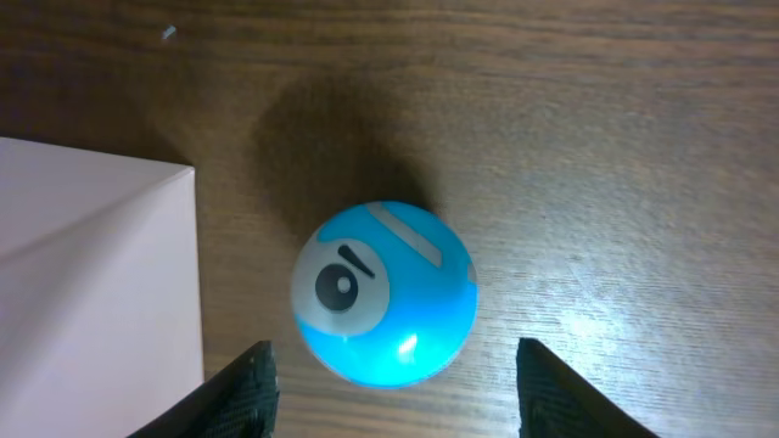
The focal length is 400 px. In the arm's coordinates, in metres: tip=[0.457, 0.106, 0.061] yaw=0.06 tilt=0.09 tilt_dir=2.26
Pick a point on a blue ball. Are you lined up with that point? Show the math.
Blue ball: at (385, 292)
Spot straight below the gripper: (387, 340)
Error right in the picture ≈ -0.001 m
Error up in the picture ≈ 0.012 m
Picture right, in the arm's axes = (cos(yaw), sin(yaw)) = (cos(0.06), sin(0.06)) = (0.998, 0.060)
Picture up, in the arm's axes = (-sin(yaw), cos(yaw)) = (-0.060, 0.998)
Move = error right × picture right + error up × picture up = -0.001 × (0.998, 0.060) + 0.012 × (-0.060, 0.998) = (-0.002, 0.012) m
Goal = tip + move = (0.457, 0.106) + (-0.002, 0.012) = (0.455, 0.118) m
Distance to move = √((-0.002)² + 0.012²) = 0.012 m
Lined up (within 0.02 m)? 0.012 < 0.02, so yes
